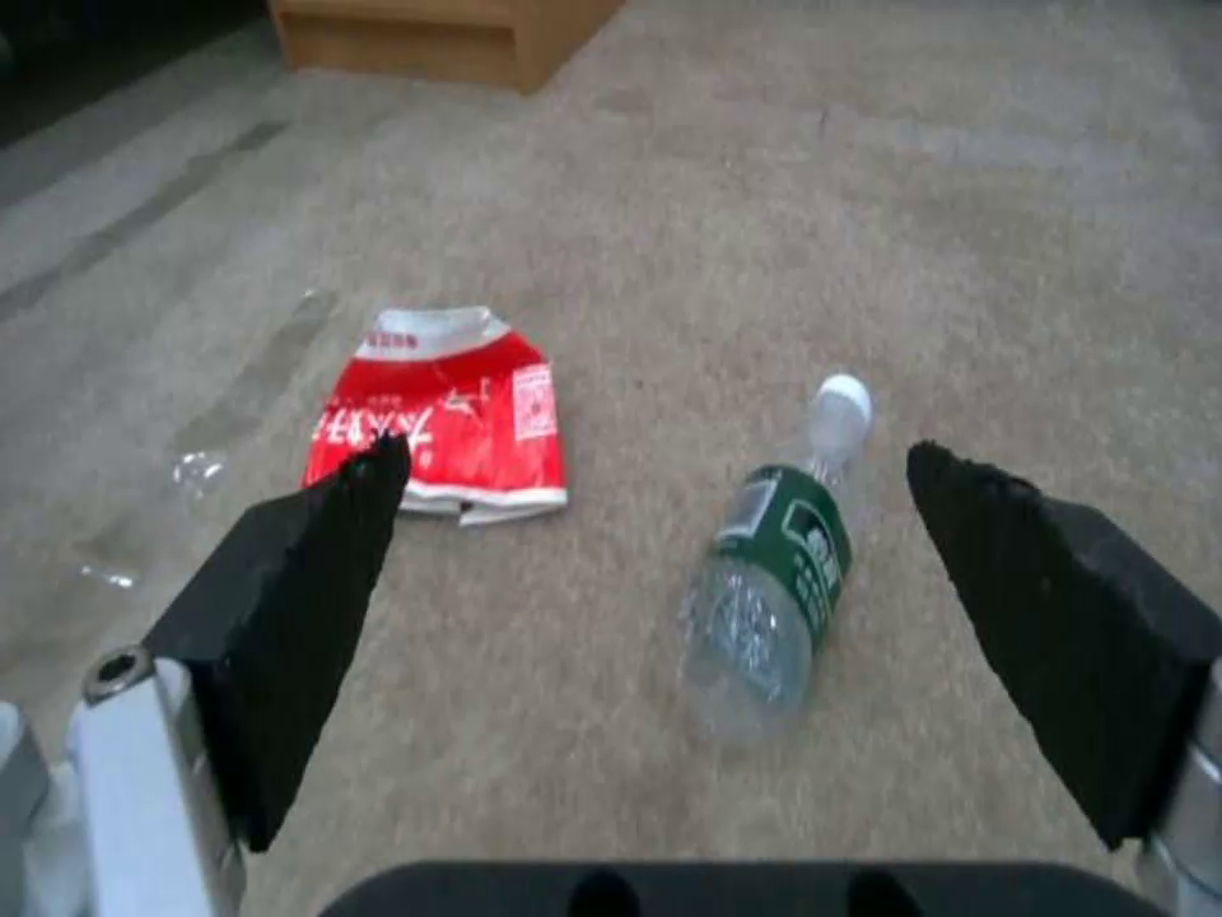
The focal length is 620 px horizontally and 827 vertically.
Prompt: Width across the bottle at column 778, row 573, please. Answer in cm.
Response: 6.2

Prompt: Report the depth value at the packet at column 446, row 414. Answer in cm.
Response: 37.2

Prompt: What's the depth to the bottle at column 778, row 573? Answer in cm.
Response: 25.3

